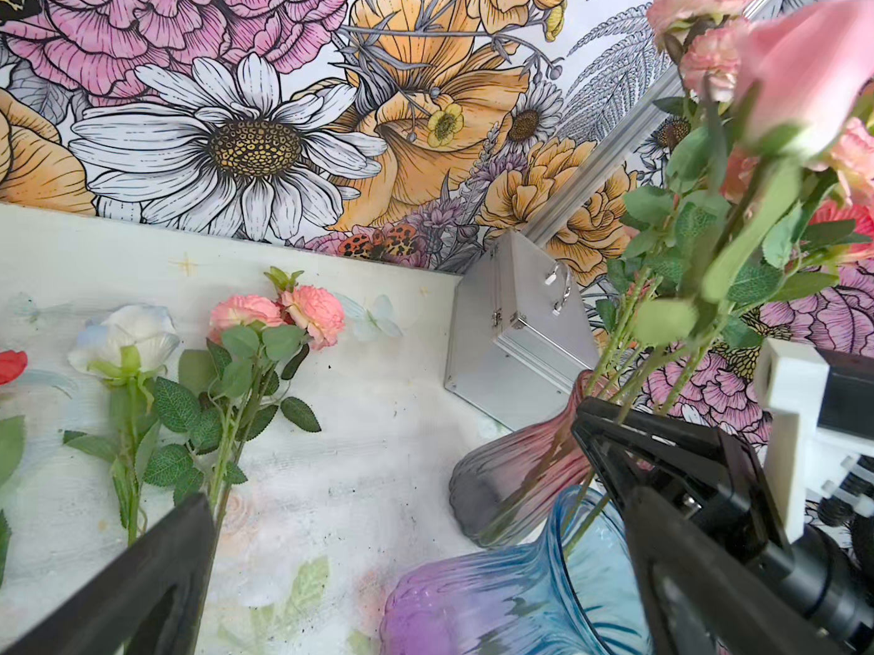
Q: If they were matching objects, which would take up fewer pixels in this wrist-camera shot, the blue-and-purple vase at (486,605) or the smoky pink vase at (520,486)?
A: The smoky pink vase
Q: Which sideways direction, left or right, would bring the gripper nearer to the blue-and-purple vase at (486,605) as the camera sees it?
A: Right
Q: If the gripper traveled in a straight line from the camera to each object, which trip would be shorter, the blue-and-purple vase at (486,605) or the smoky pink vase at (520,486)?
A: The blue-and-purple vase
